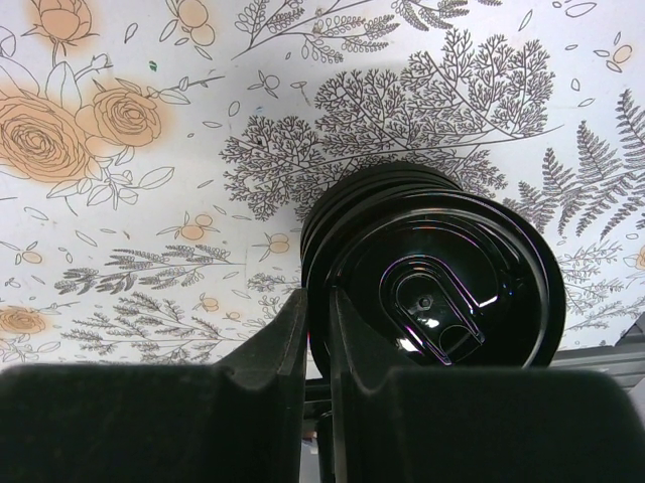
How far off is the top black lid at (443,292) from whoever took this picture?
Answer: It's roughly 0.146m from the lens.
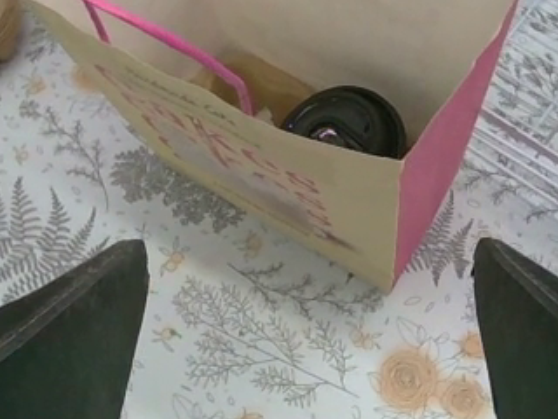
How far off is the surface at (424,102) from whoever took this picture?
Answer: It's roughly 0.427m from the lens.
